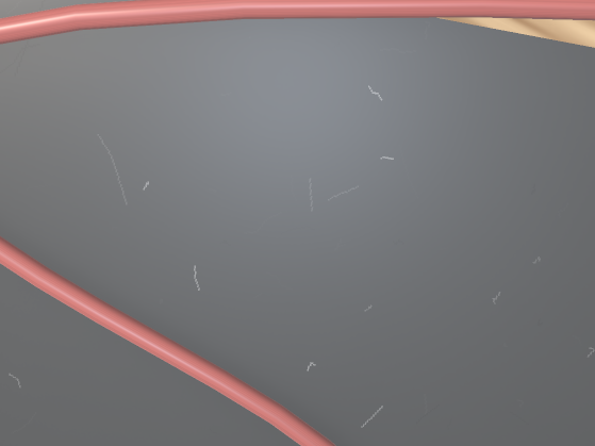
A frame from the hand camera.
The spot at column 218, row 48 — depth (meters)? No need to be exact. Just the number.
0.15

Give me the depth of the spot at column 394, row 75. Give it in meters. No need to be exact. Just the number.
0.15

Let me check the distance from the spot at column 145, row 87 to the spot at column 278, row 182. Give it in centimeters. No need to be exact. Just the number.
4

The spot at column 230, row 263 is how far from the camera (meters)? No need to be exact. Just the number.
0.17

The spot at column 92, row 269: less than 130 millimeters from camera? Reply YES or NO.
NO.

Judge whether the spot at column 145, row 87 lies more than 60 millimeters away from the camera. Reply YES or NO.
YES.

